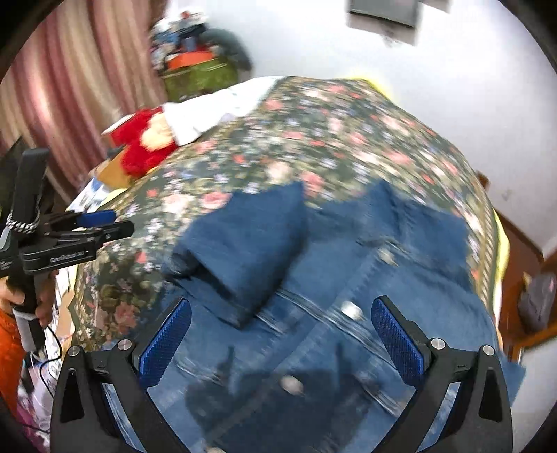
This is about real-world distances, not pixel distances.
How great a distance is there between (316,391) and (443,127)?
1.533 m

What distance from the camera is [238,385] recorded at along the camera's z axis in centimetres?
17.1

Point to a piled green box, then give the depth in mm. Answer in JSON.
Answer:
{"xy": [198, 73], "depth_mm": 1058}

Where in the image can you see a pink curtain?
(70, 87)

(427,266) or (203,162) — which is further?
(203,162)

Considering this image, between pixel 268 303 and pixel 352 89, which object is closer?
pixel 268 303

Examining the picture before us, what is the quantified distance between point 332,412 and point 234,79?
6.286ft

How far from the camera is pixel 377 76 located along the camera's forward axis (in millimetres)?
959

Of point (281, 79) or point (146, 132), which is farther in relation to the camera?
point (281, 79)

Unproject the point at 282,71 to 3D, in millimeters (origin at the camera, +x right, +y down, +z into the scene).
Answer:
(17, -1198, 1235)

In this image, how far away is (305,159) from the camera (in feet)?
1.293

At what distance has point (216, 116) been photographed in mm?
543

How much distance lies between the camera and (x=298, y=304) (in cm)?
23.2

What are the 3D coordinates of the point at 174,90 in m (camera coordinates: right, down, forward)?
(-0.808, -1.105, 1.200)

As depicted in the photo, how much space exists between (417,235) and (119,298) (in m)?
0.487

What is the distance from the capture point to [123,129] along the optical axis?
1.542 ft

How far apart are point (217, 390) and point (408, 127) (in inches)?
28.64

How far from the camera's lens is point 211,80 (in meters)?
1.184

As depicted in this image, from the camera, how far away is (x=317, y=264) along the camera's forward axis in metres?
0.265
